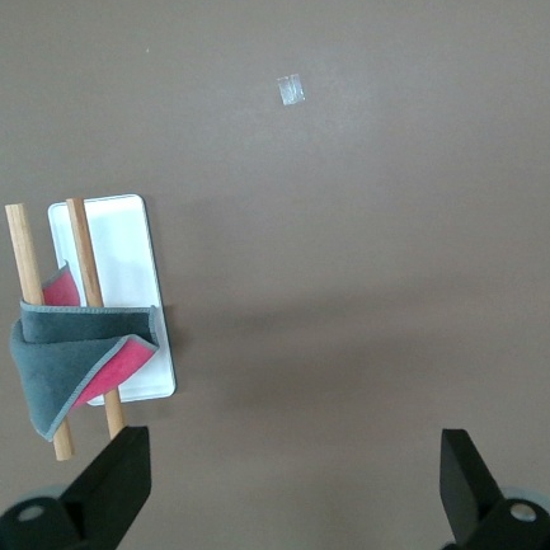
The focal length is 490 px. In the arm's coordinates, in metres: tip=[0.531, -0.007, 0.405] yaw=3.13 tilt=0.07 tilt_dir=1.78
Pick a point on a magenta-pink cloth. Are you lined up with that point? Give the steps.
Magenta-pink cloth: pixel (61, 291)
Going straight down, the gripper lands at: (314, 250)
Error right in the image ≈ -0.257 m
Error up in the image ≈ -0.025 m
Image right, in the arm's axes = (cos(yaw), sin(yaw)) = (cos(3.13), sin(3.13)) = (-1.000, 0.012)
Image up, in the arm's axes = (-sin(yaw), cos(yaw)) = (-0.012, -1.000)
Move = error right · image right + error up · image up = -0.257 · (-1.000, 0.012) + (-0.025) · (-0.012, -1.000) = (0.257, 0.022) m
New position = tip + move = (0.531, -0.007) + (0.257, 0.022) = (0.788, 0.015) m
Length of the move = √(0.257² + 0.022²) = 0.258 m
Lined up (within 0.02 m)? 0.258 ≥ 0.02, so no
